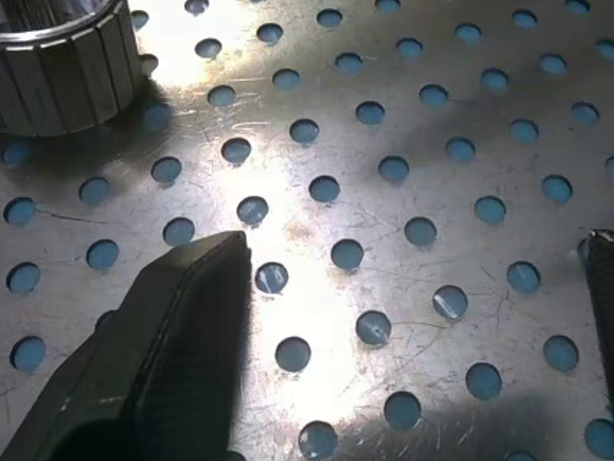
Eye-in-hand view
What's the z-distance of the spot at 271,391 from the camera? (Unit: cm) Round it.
about 10 cm

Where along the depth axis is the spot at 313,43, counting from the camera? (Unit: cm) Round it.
about 13 cm

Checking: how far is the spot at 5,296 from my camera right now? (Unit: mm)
about 113 mm

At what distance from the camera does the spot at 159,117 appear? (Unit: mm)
about 128 mm

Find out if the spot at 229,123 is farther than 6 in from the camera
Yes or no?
no

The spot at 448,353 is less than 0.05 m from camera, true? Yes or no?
no

